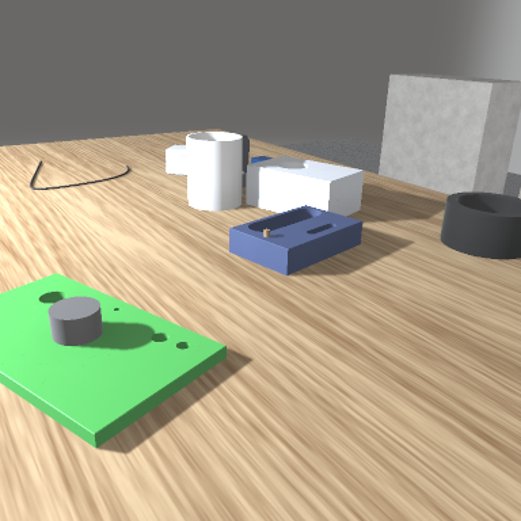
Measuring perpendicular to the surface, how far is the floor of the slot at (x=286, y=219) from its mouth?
16 millimetres.
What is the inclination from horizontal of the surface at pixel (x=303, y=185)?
89°.
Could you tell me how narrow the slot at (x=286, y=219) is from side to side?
31 millimetres.
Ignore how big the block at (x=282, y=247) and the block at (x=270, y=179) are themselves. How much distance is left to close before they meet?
23 millimetres.
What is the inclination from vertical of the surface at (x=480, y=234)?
0°.
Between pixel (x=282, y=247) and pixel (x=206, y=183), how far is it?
221 millimetres.
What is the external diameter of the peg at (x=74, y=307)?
36 millimetres.
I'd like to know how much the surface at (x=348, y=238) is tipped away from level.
90°.
